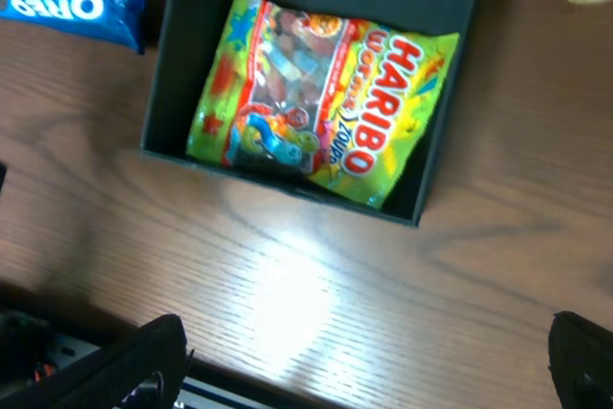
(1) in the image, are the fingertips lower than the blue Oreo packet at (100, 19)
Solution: yes
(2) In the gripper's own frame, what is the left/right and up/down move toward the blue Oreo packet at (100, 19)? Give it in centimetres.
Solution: 21.6 cm left and 8.4 cm up
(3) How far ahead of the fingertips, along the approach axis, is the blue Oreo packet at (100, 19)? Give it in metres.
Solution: 0.267 m
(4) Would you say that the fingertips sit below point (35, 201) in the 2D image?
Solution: yes
